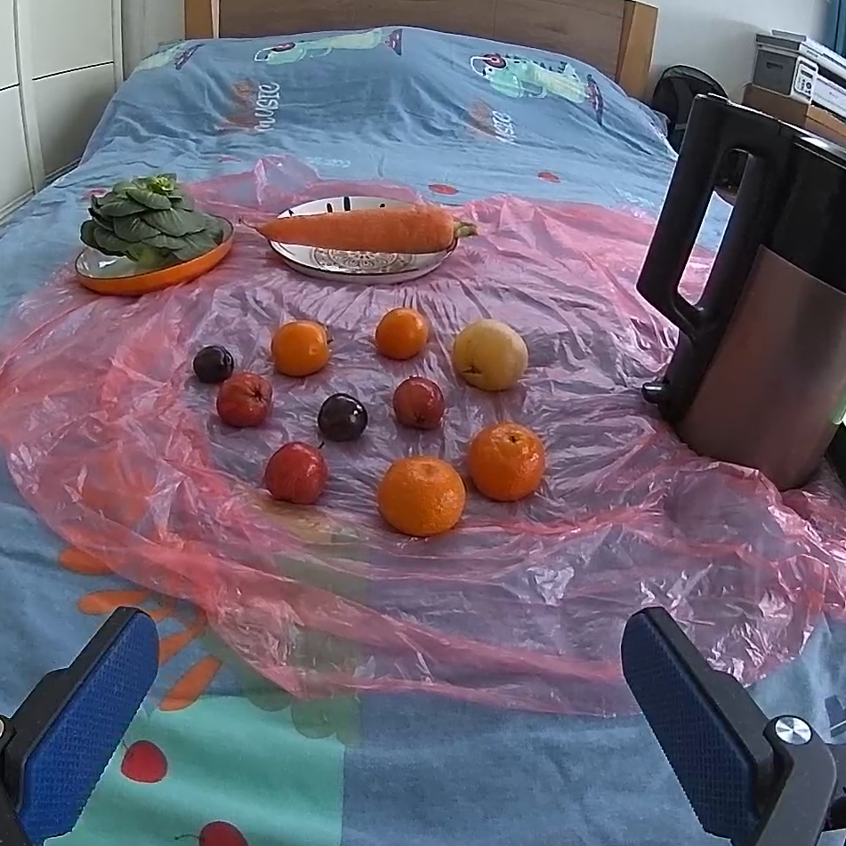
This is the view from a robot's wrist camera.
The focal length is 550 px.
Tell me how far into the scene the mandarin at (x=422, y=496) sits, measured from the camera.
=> 27.8 centimeters
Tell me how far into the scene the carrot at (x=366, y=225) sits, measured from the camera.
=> 49.1 centimeters
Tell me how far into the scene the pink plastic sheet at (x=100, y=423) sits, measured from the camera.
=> 30.5 centimeters
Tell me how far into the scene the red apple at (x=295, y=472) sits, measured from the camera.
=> 29.0 centimeters
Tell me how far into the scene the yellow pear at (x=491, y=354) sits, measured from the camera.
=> 35.9 centimeters
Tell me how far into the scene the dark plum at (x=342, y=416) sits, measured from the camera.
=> 32.6 centimeters
